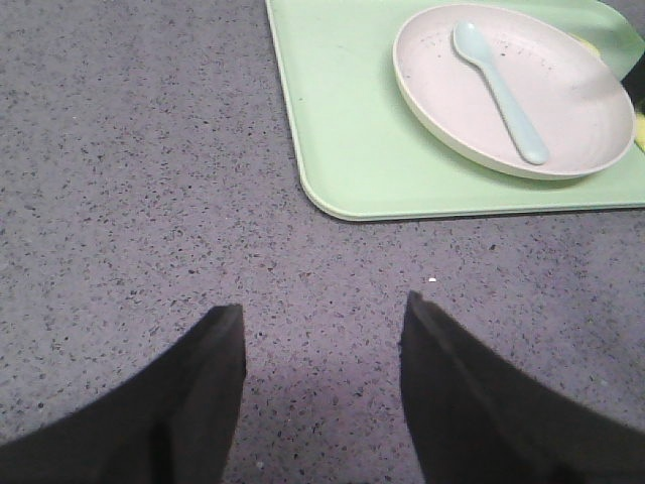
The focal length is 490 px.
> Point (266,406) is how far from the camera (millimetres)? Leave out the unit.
247
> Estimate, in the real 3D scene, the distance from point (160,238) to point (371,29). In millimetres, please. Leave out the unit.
276
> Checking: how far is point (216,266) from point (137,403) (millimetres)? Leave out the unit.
214
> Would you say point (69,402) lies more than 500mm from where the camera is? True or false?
false
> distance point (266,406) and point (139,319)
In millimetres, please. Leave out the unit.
80
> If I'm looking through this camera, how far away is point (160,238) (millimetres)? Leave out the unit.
289
